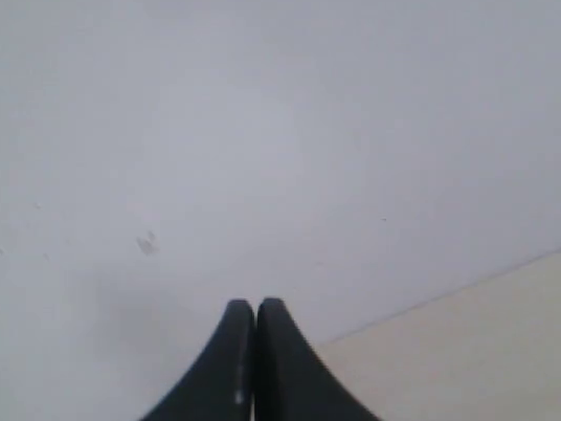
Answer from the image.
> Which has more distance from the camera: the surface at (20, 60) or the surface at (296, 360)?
The surface at (20, 60) sits farther back.
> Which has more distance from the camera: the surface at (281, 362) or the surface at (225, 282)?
The surface at (225, 282) sits farther back.
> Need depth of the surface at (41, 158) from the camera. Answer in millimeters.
Somewhere near 637 mm.
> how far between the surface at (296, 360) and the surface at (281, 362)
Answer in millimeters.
Straight line: 3 mm.
